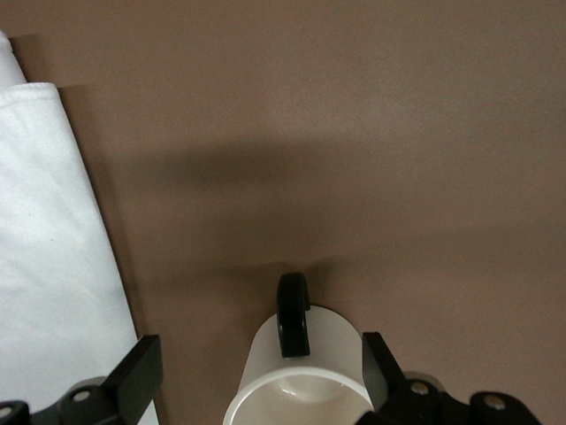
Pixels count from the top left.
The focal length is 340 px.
is there a black handle here
Return a boolean. true
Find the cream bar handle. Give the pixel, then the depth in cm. No cream bar handle in view, so I can't say.
